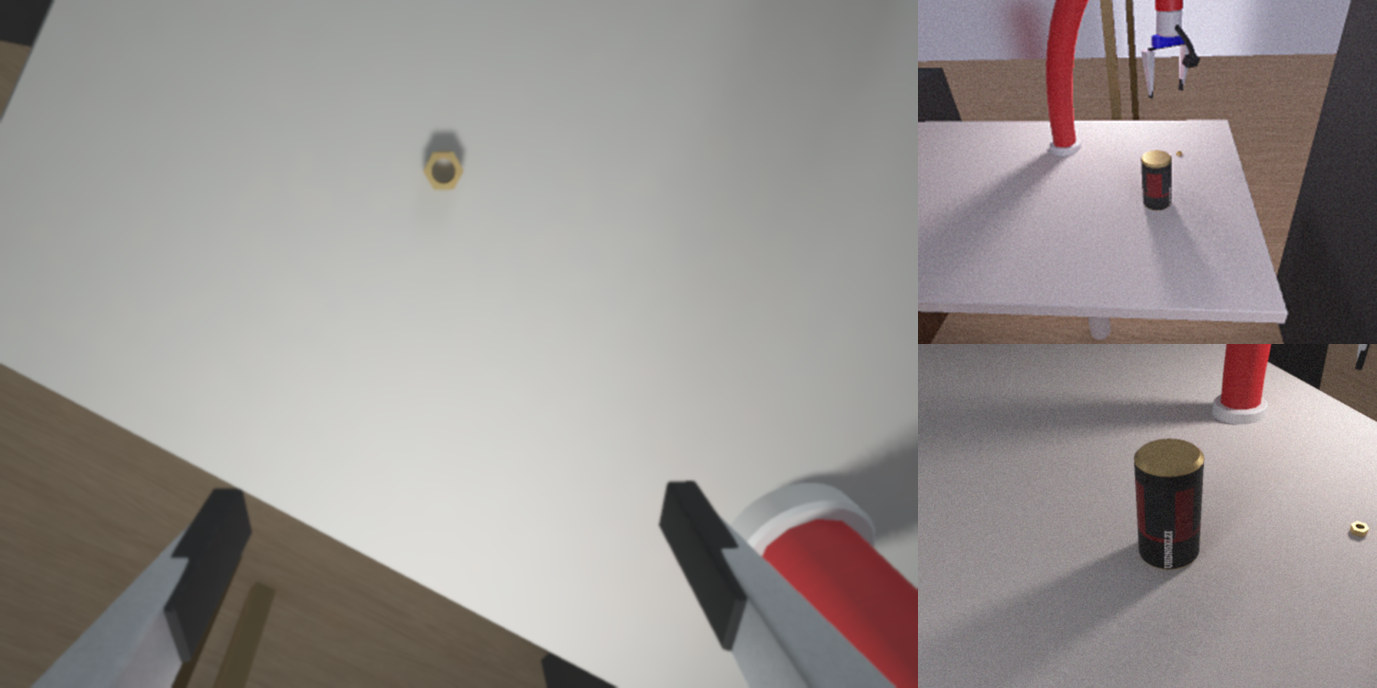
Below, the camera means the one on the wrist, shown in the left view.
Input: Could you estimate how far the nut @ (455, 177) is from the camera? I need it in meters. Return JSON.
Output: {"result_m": 0.229}
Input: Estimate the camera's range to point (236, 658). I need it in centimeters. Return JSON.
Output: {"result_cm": 135.4}
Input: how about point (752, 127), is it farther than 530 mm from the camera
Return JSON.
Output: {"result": false}
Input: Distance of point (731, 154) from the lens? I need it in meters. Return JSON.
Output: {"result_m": 0.241}
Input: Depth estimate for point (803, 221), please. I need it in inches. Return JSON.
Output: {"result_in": 10.1}
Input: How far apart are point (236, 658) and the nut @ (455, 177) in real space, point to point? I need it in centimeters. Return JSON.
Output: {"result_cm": 157.1}
